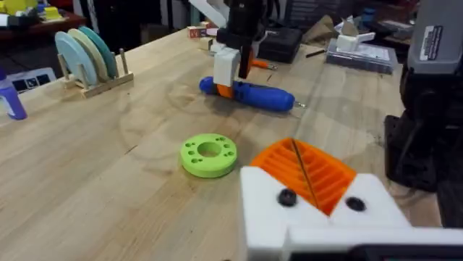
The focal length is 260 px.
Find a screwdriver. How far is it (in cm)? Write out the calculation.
Location: (268, 98)
Edge pixels: (199, 86), (304, 104)
Span in pixels = sqrt((304 - 199)^2 + (104 - 86)^2) = 107 px
True span: about 23.5 cm
Depth = focal length * true span / span in pixels = 260 * 23.5 / 107 = 57.1 cm
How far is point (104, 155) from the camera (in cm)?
41.5
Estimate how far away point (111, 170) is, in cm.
38.9
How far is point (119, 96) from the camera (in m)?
0.563
